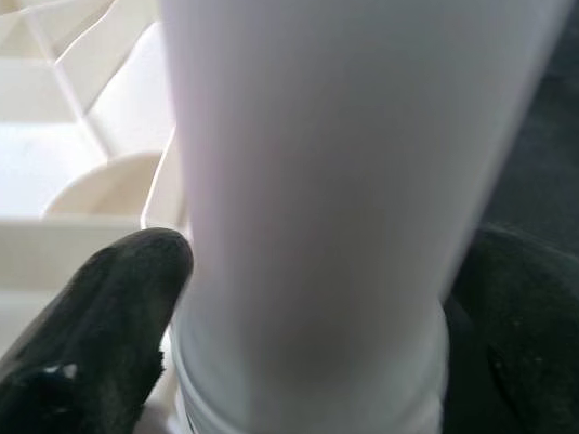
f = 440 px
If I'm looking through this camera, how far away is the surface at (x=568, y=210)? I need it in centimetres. The surface at (x=568, y=210) sits about 18.2 cm away.
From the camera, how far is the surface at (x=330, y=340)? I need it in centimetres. It's roughly 6.6 cm from the lens.
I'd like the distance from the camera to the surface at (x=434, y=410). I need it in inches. 3.3 in from the camera.
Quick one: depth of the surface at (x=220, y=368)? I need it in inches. About 2.9 in.
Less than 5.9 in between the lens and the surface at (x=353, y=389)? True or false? True
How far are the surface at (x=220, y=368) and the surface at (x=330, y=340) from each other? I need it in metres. About 0.021 m.
